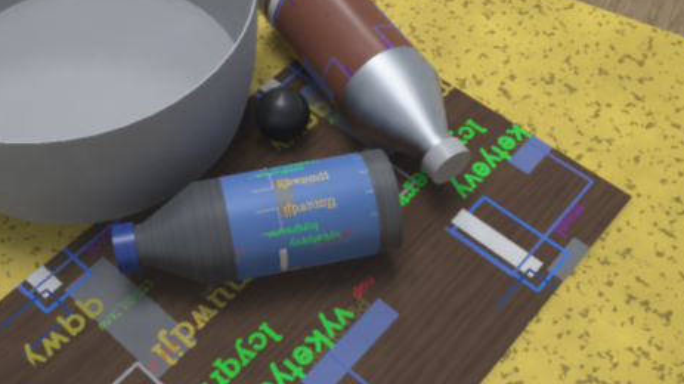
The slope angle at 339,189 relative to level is 12°.
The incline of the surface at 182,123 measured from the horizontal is 89°.
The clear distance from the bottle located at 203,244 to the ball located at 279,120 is 42 millimetres.
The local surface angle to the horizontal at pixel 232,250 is 55°.
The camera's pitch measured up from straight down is 34°.
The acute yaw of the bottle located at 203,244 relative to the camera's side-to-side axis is 15°.
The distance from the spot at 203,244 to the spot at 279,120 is 124 millimetres.
